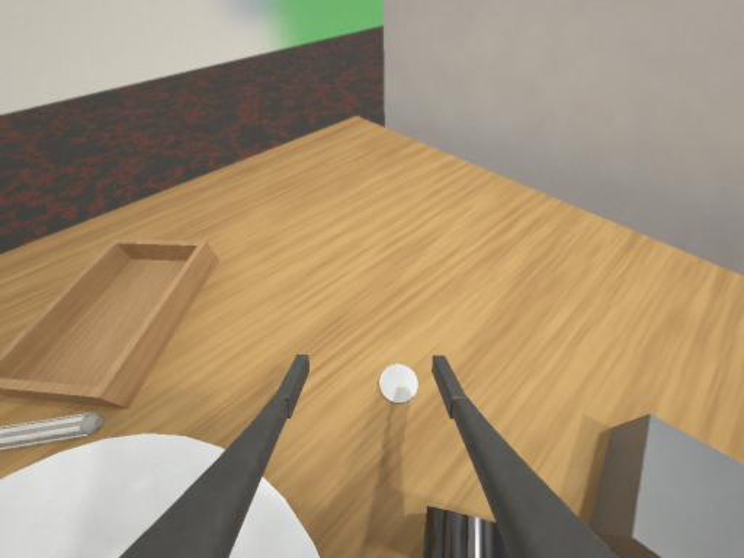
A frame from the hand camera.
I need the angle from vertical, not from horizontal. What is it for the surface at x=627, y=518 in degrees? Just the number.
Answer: 1
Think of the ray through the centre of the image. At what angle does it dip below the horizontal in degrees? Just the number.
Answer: 50
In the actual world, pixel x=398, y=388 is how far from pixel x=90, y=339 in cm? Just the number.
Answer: 21.7
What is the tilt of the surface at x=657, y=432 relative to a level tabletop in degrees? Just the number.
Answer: 0
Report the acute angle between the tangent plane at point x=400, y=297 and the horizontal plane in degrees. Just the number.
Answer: 0
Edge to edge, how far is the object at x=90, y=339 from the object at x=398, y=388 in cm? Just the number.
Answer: 14.9
